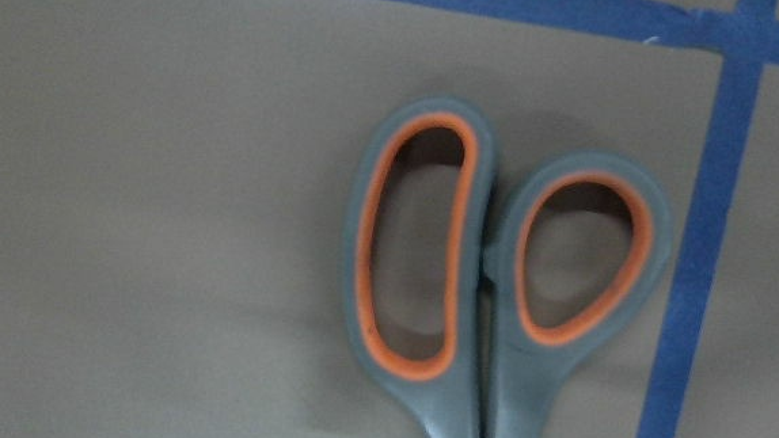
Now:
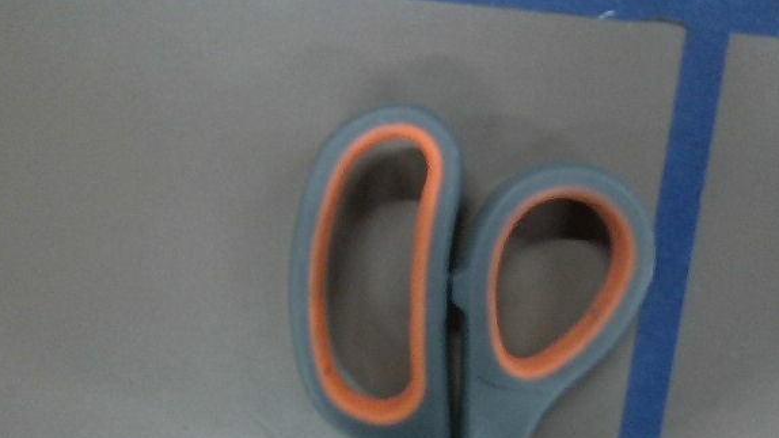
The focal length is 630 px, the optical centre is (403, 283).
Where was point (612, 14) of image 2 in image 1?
[657, 39]
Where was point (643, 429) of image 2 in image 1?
[660, 426]
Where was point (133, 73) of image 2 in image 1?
[210, 68]
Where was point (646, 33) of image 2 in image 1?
[687, 59]
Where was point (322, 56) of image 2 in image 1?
[385, 62]
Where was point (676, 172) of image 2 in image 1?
[706, 189]
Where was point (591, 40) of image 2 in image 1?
[635, 62]
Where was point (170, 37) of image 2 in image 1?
[246, 36]
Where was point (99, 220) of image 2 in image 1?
[168, 201]
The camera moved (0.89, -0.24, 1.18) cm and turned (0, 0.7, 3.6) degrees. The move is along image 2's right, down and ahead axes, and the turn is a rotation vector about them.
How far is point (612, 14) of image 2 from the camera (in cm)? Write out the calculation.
Same point in image 1: (657, 39)
Lens distortion: small
Without the rotation = (657, 39) rotated by (0, -0.7, -3.6) degrees = (632, 25)
Parallax in x = 632 - 612 = 20 px
Pixels from centre = 632 - 403 = 229 px
Depth = (focal length · move right - pixels from centre · move ahead) / parallax = (630 · 0.89 - 229 · 1.18) / 20 = (560.7 - 270.22) / 20 = 290.48 / 20 = 14.5 cm
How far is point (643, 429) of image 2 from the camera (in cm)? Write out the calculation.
Same point in image 1: (660, 426)
Lens distortion: small
Without the rotation = (660, 426) rotated by (0, -0.7, -3.6) degrees = (659, 409)
Parallax in y = 409 - 429 = -20 px
Pixels from centre = 409 - 283 = 126 px
Depth = (focal length · move down - pixels from centre · move ahead) / parallax = (630 · (-0.24) - 126 · 1.18) / (-20) = (-151.2 - 148.68) / (-20) = -299.88 / (-20) = 15.0 cm
